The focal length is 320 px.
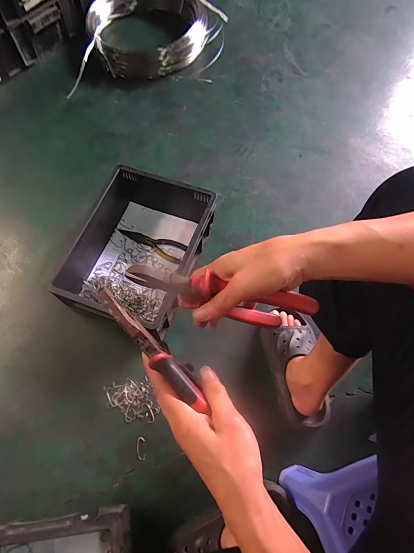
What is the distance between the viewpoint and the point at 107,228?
30.84 inches

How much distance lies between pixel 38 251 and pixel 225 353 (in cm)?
52.3

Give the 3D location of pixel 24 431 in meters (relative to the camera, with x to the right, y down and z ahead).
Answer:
(-0.369, 0.314, 0.590)

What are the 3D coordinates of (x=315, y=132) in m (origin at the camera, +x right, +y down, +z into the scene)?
(0.300, -0.396, 0.954)

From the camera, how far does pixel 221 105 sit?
1.022m

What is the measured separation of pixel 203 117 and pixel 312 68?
1.285ft

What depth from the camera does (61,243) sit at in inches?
30.78

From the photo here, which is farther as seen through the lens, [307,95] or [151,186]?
[307,95]

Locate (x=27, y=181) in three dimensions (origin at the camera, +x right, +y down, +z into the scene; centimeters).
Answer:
(-50.2, -25.9, 87.5)

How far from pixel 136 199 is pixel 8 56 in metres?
0.662

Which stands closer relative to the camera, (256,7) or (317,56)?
(317,56)

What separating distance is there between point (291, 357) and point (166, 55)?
1.015m

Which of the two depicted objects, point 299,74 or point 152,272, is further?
point 299,74

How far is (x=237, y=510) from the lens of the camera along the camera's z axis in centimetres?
22.0

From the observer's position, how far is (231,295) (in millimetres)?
277

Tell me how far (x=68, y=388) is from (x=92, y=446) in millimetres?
126

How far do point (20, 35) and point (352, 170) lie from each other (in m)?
1.047

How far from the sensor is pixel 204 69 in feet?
3.520

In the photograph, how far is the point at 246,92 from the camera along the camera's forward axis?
40.51 inches

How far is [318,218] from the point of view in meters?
0.846

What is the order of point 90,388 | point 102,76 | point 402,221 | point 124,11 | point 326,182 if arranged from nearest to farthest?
point 402,221
point 90,388
point 326,182
point 102,76
point 124,11

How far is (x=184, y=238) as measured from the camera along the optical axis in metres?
0.787

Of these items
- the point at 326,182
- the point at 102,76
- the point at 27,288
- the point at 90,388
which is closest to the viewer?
the point at 90,388
